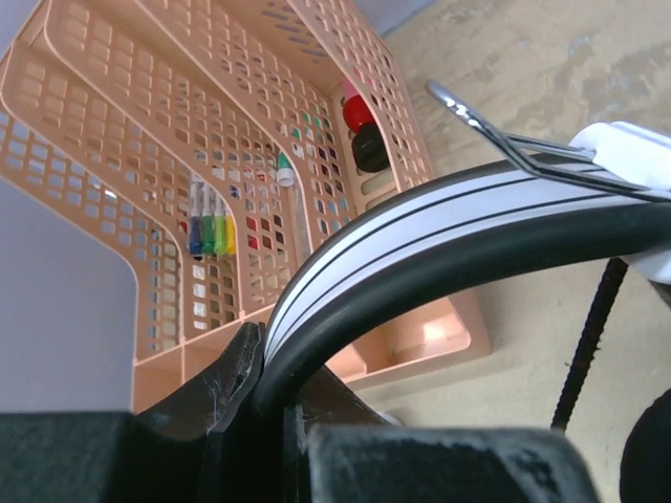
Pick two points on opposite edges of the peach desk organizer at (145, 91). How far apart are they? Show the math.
Actual span ≈ 35.9 cm
Opposite edges: (69, 220), (371, 28)
Span in pixels = √((371 − 69)² + (220 − 28)²) = 358 px
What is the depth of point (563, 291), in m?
0.307
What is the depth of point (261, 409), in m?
0.082
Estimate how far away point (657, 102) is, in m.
0.303
